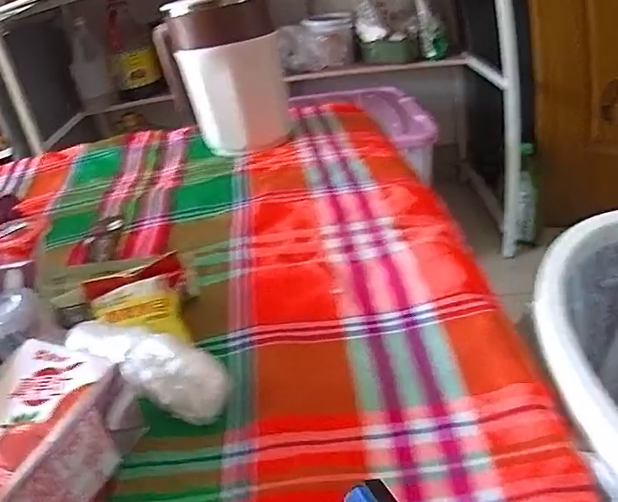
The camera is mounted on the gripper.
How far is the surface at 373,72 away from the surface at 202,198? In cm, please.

Around 102.3cm

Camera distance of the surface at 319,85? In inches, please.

Around 50.4in

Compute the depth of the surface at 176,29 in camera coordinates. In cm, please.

Around 39.9cm

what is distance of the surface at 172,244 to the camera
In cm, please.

Around 31.9cm

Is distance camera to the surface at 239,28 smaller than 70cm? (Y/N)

Y

